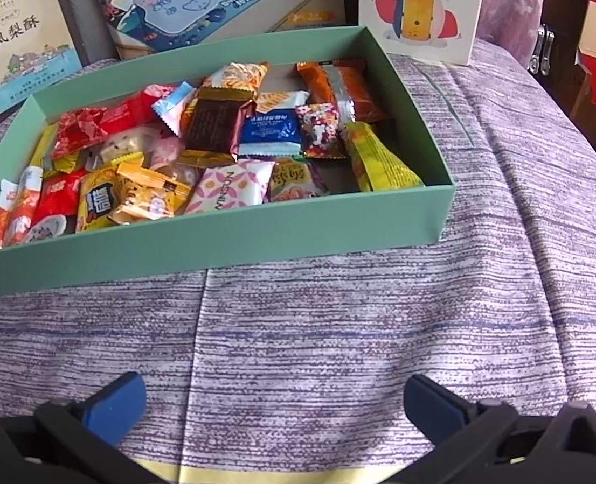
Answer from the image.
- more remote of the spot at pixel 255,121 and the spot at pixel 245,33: spot at pixel 245,33
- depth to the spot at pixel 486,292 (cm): 24
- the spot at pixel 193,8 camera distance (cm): 44
